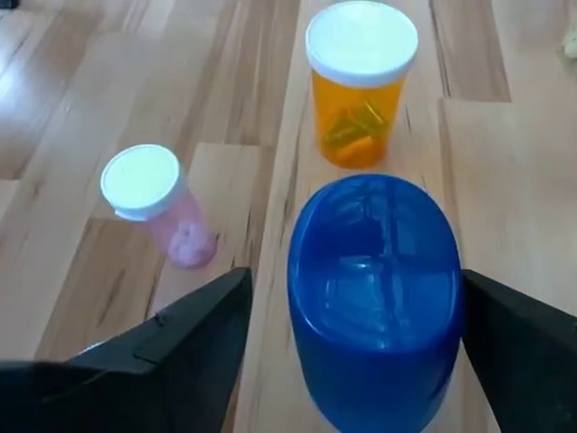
Query: Distance from camera: which is greater, the spot at (196, 104) or the spot at (147, 255)?
Result: The spot at (196, 104)
Query: In this image, is the spot at (368, 106) over 100 mm away from the camera?
Result: Yes
Query: Find the depth of the spot at (475, 195). No need to be exact.
Result: About 192 mm
